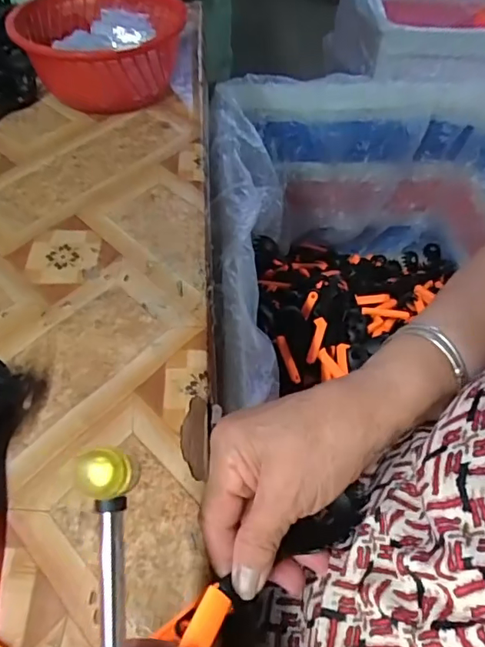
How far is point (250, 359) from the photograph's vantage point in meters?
0.643

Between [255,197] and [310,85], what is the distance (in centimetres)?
43.8

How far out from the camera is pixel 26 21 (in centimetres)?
54.3

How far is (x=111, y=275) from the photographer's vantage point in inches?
15.68

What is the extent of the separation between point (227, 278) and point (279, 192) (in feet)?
1.026

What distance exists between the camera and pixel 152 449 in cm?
30.9

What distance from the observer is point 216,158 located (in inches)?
34.78

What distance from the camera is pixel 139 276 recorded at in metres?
0.398

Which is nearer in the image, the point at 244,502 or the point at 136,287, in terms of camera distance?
the point at 244,502

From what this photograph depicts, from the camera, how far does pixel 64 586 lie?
0.848 feet

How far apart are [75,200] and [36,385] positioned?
0.205 meters

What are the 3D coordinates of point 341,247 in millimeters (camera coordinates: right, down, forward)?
(275, -211, 1403)

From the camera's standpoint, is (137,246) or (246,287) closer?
(137,246)

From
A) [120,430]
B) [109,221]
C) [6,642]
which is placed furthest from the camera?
[109,221]

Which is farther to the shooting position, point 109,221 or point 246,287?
point 246,287

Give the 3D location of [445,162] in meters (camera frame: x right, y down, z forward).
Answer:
(0.467, -0.370, 1.175)

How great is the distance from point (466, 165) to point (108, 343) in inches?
42.45

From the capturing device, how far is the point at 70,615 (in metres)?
0.250

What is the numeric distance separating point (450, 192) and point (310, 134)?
36.3 cm

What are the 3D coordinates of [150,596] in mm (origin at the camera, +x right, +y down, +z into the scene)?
(-48, 142, 258)

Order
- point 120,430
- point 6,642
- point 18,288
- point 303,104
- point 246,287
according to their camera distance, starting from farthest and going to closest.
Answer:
point 303,104
point 246,287
point 18,288
point 120,430
point 6,642

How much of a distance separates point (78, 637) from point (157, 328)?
0.195 metres

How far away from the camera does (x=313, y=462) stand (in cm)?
24.7
